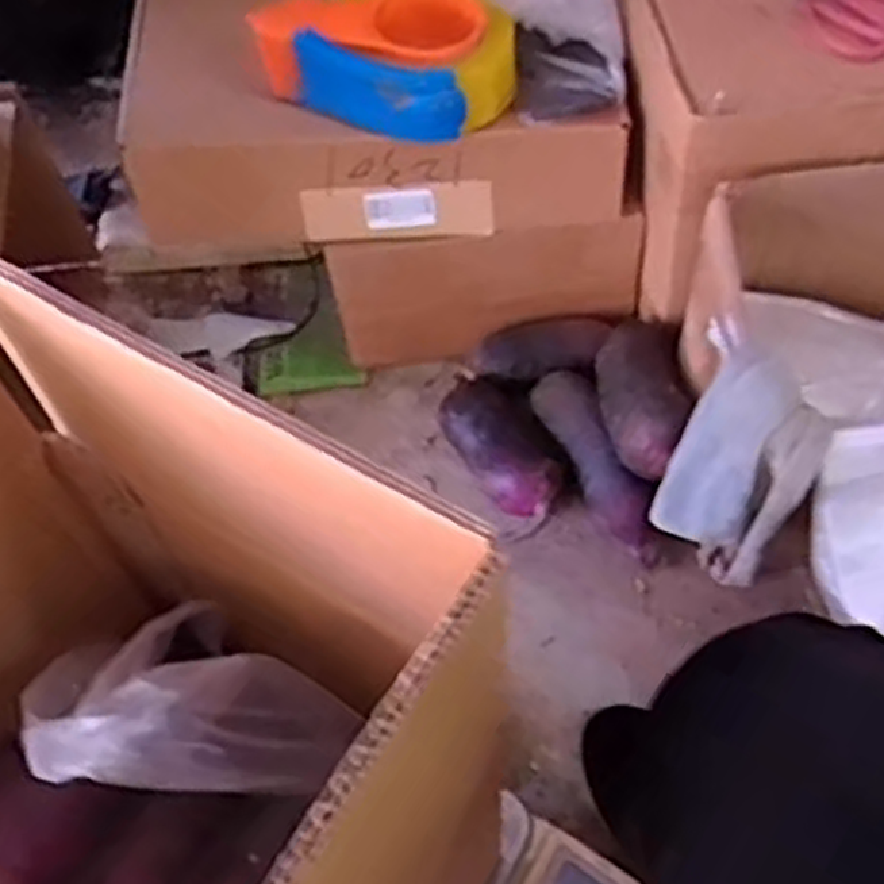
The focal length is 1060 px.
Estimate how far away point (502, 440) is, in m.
0.82
